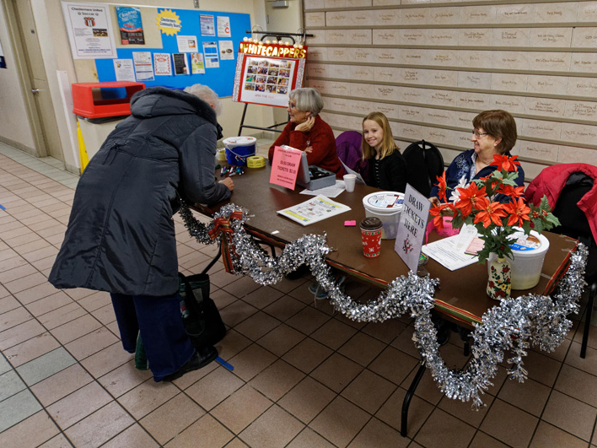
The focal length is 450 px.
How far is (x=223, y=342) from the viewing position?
2914mm

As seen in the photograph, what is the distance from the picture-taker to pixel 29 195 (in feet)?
18.9

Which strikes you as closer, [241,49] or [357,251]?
[357,251]

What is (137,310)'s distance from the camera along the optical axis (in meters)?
2.40

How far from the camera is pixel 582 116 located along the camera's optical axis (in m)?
3.03

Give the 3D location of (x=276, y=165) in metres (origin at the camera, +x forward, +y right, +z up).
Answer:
(2.94, -0.14, 0.38)

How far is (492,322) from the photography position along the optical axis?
153 centimetres

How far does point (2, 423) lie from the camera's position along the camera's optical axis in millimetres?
2394

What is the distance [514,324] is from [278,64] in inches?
164

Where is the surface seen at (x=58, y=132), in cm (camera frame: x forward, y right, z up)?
(675, -349, 134)

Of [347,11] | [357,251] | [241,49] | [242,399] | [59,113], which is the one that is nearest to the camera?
[357,251]

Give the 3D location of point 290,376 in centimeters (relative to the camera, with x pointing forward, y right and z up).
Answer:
(257, -4, -86)

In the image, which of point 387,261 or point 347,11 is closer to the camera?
point 387,261

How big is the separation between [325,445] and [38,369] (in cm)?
180

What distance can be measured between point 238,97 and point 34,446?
4172 mm

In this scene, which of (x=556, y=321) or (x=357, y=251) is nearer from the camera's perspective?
(x=556, y=321)

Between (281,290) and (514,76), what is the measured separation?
233 cm

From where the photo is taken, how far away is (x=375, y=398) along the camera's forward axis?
2.37m

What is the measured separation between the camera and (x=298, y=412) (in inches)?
91.5

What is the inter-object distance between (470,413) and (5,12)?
7747 mm

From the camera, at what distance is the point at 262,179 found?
3147 mm

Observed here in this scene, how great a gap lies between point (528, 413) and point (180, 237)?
3.34 metres

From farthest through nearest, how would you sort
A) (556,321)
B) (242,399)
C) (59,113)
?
(59,113) → (242,399) → (556,321)
